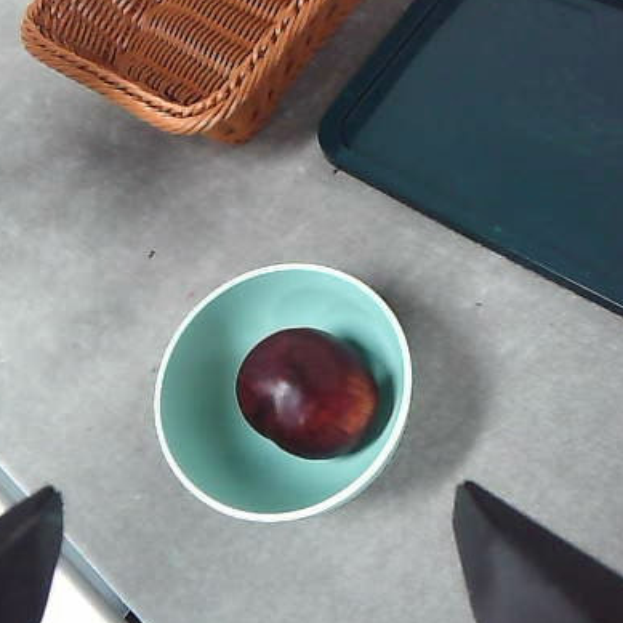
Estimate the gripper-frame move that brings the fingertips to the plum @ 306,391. Right 21 mm, down 64 mm, forward 177 mm
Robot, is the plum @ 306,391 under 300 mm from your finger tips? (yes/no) Yes
